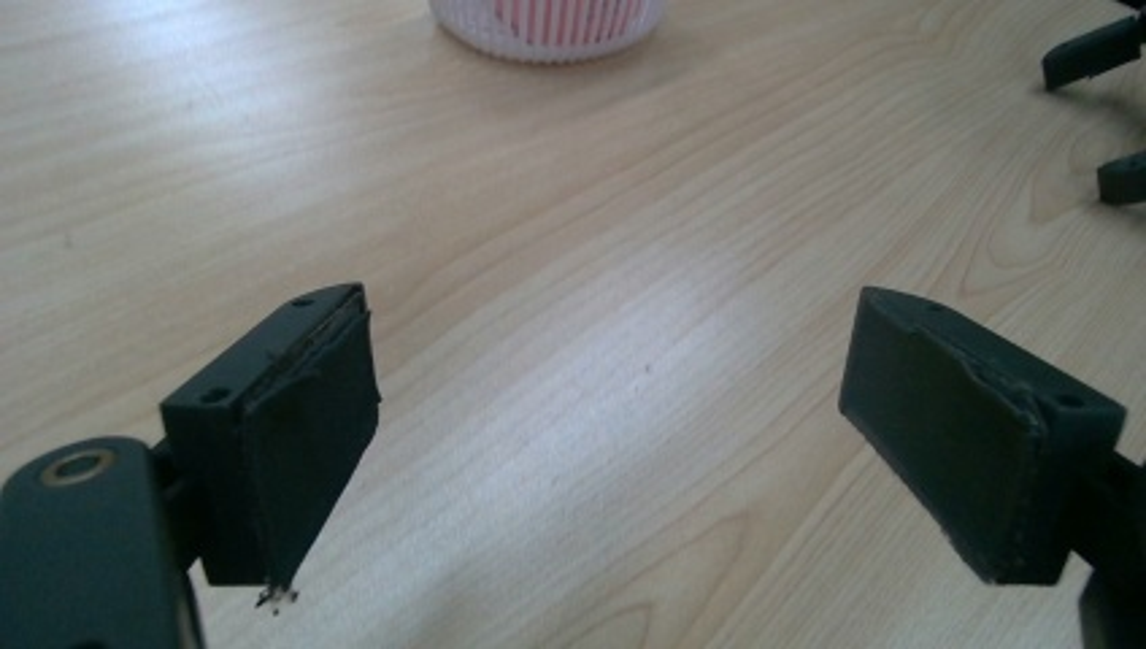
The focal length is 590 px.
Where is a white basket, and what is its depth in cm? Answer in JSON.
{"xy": [522, 31], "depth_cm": 26.9}
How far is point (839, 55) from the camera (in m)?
0.332
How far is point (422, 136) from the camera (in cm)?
25.0
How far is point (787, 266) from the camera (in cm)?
23.2
